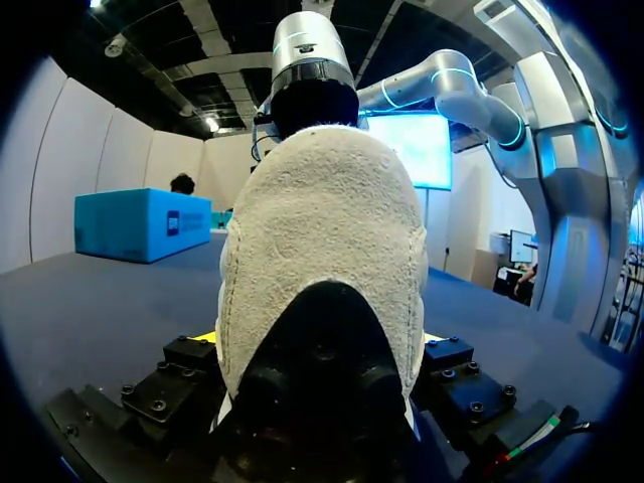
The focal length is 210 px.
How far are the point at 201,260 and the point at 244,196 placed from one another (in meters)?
0.398

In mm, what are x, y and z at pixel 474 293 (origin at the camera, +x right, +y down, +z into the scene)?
(269, 82, 294)

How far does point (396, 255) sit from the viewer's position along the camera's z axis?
5.8 centimetres

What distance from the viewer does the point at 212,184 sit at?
239.9 centimetres

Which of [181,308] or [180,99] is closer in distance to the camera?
[181,308]

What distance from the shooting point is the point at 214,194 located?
94.78 inches

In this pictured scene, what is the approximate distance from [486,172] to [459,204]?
2.545ft

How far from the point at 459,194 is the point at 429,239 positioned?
0.899 meters

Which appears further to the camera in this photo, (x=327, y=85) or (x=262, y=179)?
(x=327, y=85)

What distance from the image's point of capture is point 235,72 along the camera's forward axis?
8.740 feet

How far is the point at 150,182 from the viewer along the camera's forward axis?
6.053 ft

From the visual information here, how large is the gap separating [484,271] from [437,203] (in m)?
1.220

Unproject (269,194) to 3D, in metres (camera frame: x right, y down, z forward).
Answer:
(-0.015, -0.015, 0.060)

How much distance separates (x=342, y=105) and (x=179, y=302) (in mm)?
246

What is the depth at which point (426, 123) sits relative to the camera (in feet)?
4.477

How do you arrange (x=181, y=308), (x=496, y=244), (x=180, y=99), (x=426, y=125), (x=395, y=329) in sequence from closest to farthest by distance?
(x=395, y=329) < (x=181, y=308) < (x=426, y=125) < (x=496, y=244) < (x=180, y=99)

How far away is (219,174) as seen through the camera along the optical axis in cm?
237.9

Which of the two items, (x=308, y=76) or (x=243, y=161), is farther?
(x=243, y=161)

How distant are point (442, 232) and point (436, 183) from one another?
1074 mm

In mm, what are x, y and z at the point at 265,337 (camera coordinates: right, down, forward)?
(-15, 24, 52)

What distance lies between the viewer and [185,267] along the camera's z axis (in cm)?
32.5

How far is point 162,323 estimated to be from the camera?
14.2 centimetres

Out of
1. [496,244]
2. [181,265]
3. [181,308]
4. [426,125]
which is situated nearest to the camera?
[181,308]
